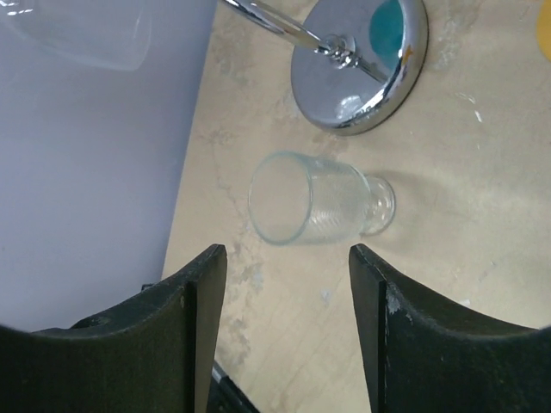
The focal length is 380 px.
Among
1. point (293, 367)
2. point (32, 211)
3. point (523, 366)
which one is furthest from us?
point (32, 211)

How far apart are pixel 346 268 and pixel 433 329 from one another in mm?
301

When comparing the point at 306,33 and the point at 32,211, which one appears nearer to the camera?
the point at 306,33

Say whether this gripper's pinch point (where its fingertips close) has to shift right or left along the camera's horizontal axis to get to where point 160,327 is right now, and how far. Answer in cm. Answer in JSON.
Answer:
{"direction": "left", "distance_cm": 2.7}

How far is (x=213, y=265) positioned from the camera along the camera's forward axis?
0.119 metres

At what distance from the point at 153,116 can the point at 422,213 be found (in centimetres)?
45.1

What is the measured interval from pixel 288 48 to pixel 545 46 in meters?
0.263

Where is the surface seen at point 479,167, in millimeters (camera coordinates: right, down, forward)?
(153, -29, 272)

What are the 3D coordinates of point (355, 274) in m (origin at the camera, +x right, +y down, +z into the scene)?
(0.029, 0.024, 0.131)

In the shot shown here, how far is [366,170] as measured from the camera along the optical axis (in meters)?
0.348

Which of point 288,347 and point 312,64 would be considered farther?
point 288,347

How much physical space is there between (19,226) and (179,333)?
0.560 m

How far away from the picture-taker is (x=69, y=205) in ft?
1.850

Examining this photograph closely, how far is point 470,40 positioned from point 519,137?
0.086 meters

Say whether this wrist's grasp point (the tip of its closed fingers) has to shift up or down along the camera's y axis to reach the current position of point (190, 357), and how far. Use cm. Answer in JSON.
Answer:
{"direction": "down", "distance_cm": 2.0}

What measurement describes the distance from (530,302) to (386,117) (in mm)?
184

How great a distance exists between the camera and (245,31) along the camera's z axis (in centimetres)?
49.6

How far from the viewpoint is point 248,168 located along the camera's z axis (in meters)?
0.480

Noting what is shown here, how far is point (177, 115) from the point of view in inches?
24.30

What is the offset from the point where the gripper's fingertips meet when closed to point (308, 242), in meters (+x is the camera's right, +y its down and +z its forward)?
(0.019, 0.008, 0.121)

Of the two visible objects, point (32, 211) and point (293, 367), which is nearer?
point (293, 367)

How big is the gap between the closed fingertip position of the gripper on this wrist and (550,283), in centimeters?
19.9

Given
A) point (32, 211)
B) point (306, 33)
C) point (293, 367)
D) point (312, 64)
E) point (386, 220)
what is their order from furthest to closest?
point (32, 211)
point (293, 367)
point (312, 64)
point (386, 220)
point (306, 33)

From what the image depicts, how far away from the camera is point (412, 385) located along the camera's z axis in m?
0.071

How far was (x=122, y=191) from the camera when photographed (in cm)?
60.6

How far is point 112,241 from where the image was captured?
623 mm

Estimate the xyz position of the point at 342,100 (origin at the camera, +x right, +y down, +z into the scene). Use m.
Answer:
(0.062, -0.099, 0.347)
